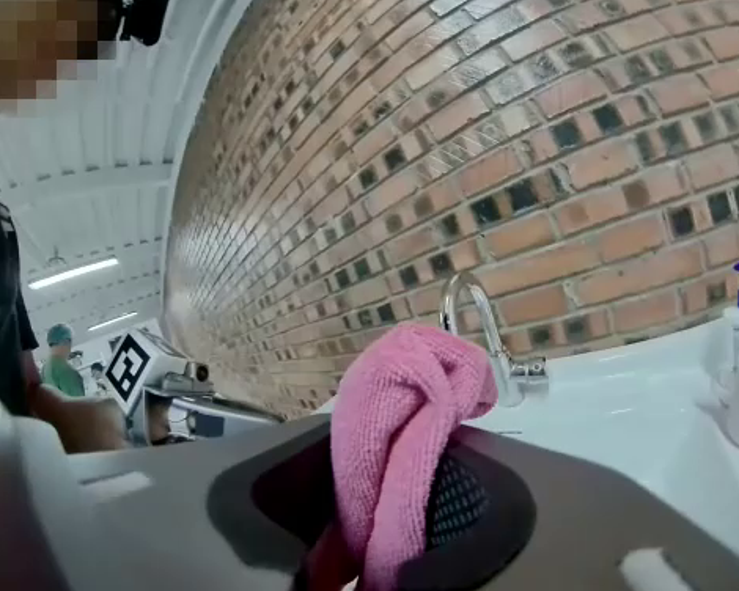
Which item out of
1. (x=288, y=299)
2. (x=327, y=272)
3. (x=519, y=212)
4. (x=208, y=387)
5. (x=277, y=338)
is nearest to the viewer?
(x=208, y=387)

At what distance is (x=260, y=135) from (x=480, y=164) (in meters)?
0.745

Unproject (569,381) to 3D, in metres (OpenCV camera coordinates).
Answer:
(0.345, 0.148, 0.321)

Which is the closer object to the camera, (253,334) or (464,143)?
(464,143)

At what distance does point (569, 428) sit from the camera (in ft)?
0.854

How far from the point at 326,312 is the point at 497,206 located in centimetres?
54.0

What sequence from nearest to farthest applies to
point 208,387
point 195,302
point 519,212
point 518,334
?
1. point 208,387
2. point 519,212
3. point 518,334
4. point 195,302

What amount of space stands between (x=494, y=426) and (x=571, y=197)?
15.61 inches

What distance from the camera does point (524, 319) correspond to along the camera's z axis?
38.2cm

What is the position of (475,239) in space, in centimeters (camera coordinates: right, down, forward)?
(19.1, -10.1, 40.1)

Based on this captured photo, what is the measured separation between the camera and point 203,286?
154.0 cm

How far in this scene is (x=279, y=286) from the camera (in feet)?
2.788

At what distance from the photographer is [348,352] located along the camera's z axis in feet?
2.323

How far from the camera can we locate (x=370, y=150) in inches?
18.73

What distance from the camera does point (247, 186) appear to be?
821 mm

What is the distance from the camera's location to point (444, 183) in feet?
1.330

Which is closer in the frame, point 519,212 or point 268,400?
point 519,212

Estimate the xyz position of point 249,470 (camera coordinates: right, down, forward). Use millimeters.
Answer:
(-33, 47, 52)

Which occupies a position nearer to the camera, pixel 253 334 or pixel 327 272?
pixel 327 272

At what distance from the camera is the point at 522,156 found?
1.017ft

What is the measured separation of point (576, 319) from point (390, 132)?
0.500 metres

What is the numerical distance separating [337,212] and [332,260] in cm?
12.8

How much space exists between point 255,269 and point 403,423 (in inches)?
39.36
